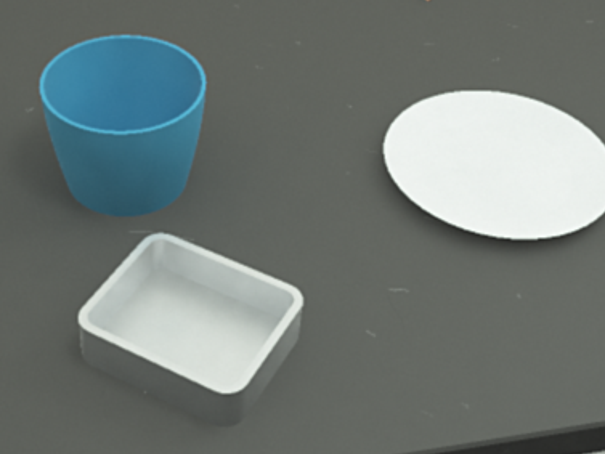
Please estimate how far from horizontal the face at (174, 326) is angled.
Approximately 0°
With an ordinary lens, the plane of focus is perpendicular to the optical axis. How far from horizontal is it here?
Approximately 47°
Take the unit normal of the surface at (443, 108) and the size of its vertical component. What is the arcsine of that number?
Approximately 69°
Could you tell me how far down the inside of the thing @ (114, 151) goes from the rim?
Approximately 2.9 inches
